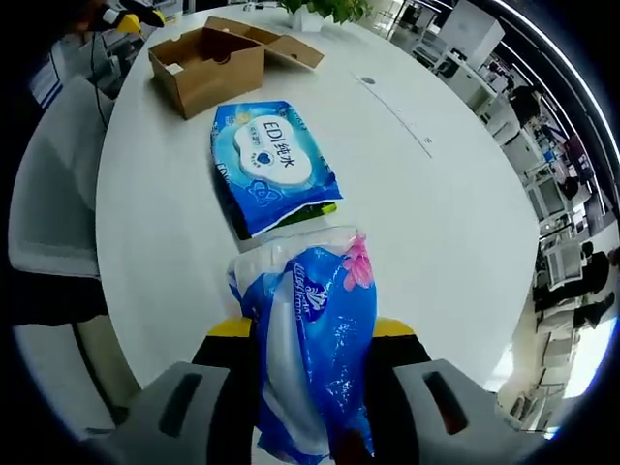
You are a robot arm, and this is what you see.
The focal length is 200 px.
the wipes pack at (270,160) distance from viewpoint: 8.0 in
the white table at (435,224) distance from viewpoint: 10.8 in
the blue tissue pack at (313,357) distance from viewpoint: 2.7 in
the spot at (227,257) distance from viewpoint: 8.0 in
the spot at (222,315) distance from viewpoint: 7.1 in
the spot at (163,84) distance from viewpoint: 10.7 in
